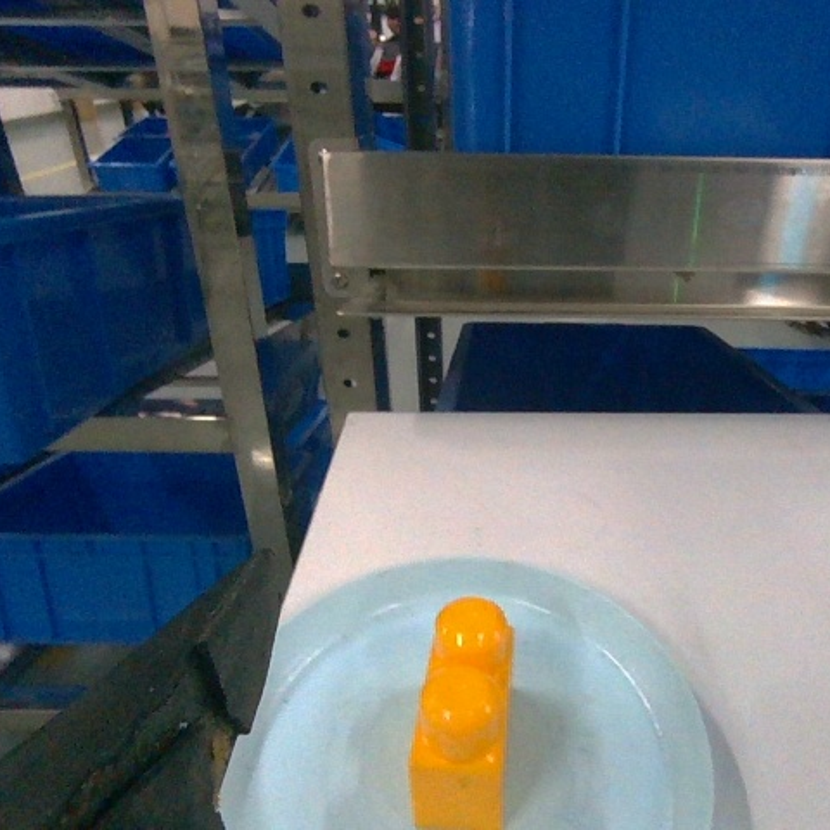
Q: Is the pale blue plate @ x=609, y=751 less or more of a hazard to an arm working on the right side of the view than to one on the left? Return JSON.
A: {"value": "more"}
Q: After the wrist spins the camera 180 degrees about its viewing axis, where does the pale blue plate @ x=609, y=751 appear, right or left? Return JSON.
A: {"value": "left"}
